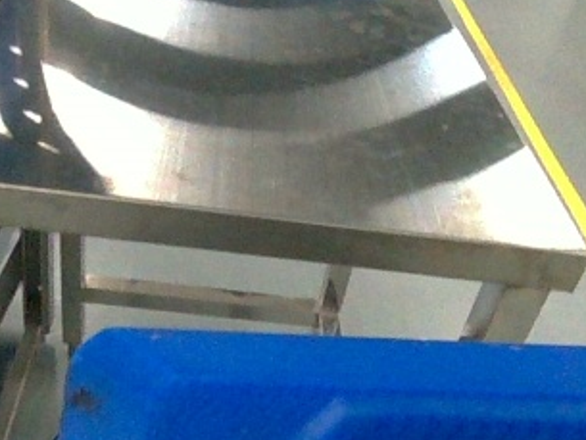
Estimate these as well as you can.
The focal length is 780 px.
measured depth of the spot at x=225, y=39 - 86.5 centimetres
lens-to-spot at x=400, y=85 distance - 82.8 centimetres
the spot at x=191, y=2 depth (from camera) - 94.6 centimetres
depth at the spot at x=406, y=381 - 12.1 centimetres
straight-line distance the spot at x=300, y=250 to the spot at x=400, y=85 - 30.5 centimetres
